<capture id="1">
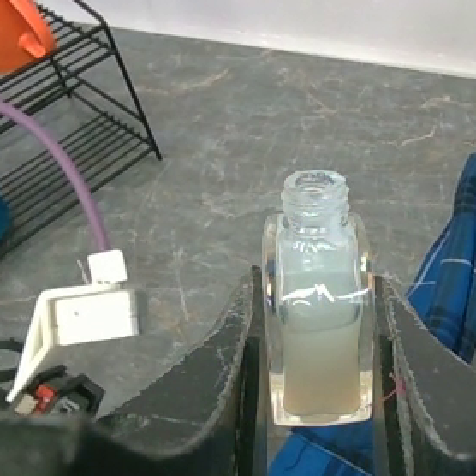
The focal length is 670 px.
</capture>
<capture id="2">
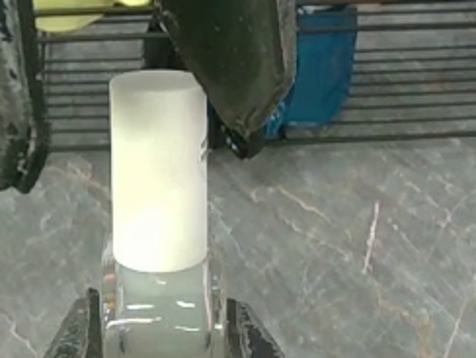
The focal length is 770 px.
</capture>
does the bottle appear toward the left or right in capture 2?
left
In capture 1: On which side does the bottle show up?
right
